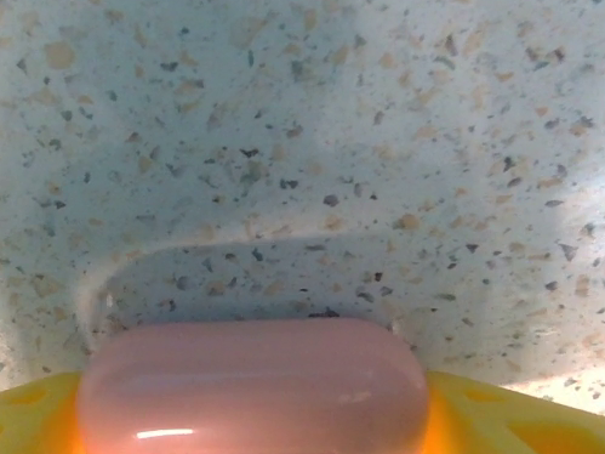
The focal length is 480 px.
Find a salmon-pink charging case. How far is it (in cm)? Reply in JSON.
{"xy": [262, 412], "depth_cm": 7.5}
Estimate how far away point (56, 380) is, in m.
0.086
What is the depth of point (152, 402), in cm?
7.6
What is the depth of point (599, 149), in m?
0.076
